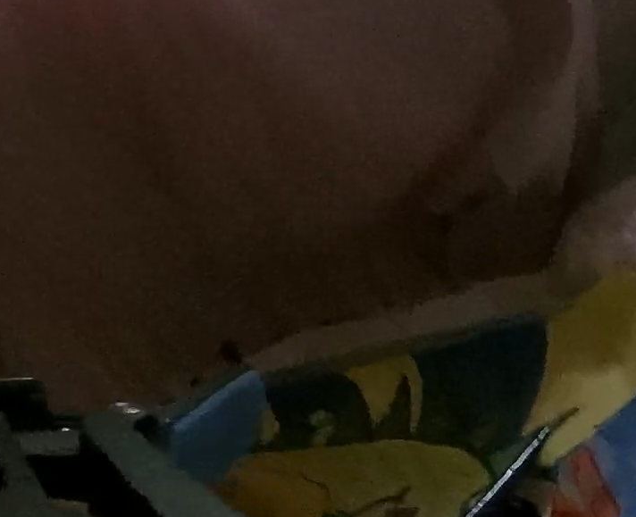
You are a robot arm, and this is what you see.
I want to know how far pixel column 217, row 101 is from the camera.
[A] 289 mm
[B] 629 mm
[C] 133 mm
[D] 61 mm
-> [B] 629 mm
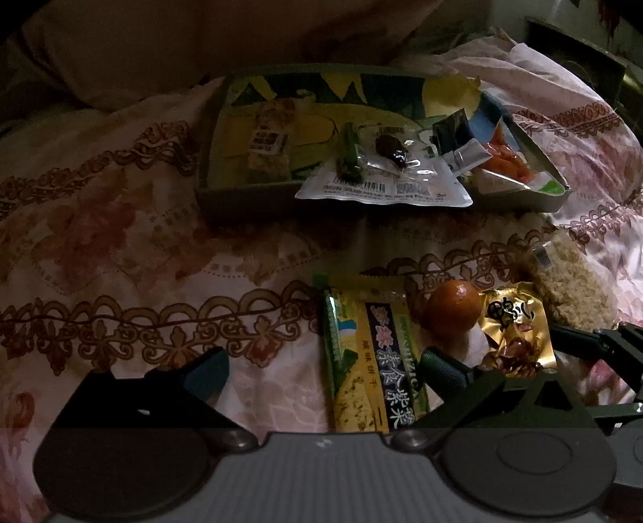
I want to know how far pixel column 235, row 400 is from the camera.
[A] 132 mm
[B] 56 mm
[C] 86 mm
-> [A] 132 mm
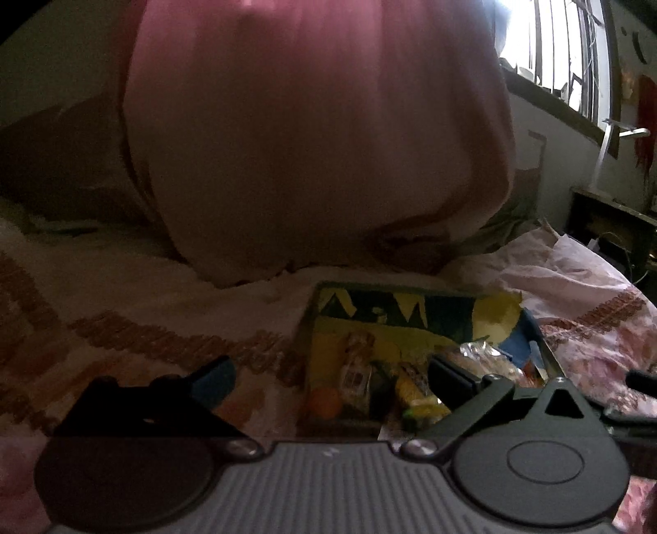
I want to know how far pixel column 480, row 214 is from the camera.
[A] 562 mm
[B] 315 mm
-> [A] 562 mm
